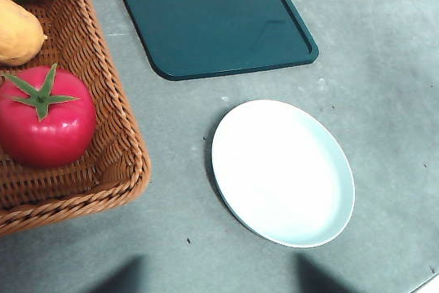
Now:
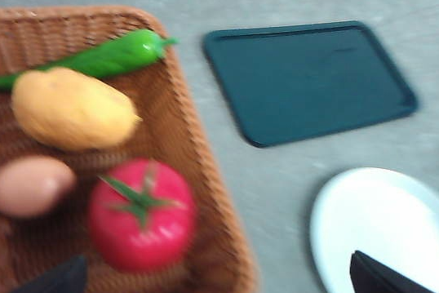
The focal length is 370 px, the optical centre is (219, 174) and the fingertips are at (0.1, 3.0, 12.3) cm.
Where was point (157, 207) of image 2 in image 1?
[57, 104]
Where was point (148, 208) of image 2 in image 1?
[49, 104]
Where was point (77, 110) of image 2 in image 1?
out of view
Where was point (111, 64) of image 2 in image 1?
out of view
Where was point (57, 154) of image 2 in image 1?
out of view
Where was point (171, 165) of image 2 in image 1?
[78, 78]
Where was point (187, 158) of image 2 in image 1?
[94, 75]
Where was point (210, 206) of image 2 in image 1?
[113, 114]
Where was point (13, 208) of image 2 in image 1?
out of view
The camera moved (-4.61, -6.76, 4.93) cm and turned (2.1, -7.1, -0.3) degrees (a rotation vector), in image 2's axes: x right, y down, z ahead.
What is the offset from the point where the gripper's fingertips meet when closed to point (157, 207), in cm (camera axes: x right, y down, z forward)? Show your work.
Same point in image 1: (57, 104)
Lens distortion: small
With the camera's turn undone = (57, 104) rotated by (-2.1, 7.1, 0.3) degrees = (110, 120)
Shift in y = 120 - 207 = -87 px
Pixels from centre = 120 - 174 = -54 px
Depth = (focal length * move down - pixels from centre * move ahead) / shift = (370 * (-6.76) - (-54) * 4.93) / (-87) = (-2501.2 - (-266.22)) / (-87) = -2234.98 / (-87) = 25.7 cm
Right of the camera = (x - centre x) * depth / focal length = (157 - 219) * 25.7 / 370 = -4.3 cm
Down from the camera = (y - centre y) * depth / focal length = (207 - 174) * 25.7 / 370 = 2.3 cm
Offset = (right, down, depth) - fingertips = (-4.3, 2.3, 25.7) - (0.1, 3.0, 12.3) = (-4.4, -0.7, 13.4) cm
Between the fingers? no
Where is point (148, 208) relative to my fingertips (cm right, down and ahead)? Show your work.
Same point in image 1: (49, 104)
Lens distortion: small
With the camera's turn undone = (49, 104) rotated by (-2.1, 7.1, 0.3) degrees = (103, 120)
Shift in y = 120 - 208 = -88 px
Pixels from centre = 120 - 174 = -54 px
Depth = (focal length * move down - pixels from centre * move ahead) / shift = (370 * (-6.76) - (-54) * 4.93) / (-88) = (-2501.2 - (-266.22)) / (-88) = -2234.98 / (-88) = 25.4 cm
Right of the camera = (x - centre x) * depth / focal length = (148 - 219) * 25.4 / 370 = -4.9 cm
Down from the camera = (y - centre y) * depth / focal length = (208 - 174) * 25.4 / 370 = 2.3 cm
Offset = (right, down, depth) - fingertips = (-4.9, 2.3, 25.4) - (0.1, 3.0, 12.3) = (-5.0, -0.7, 13.1) cm
Between the fingers? no
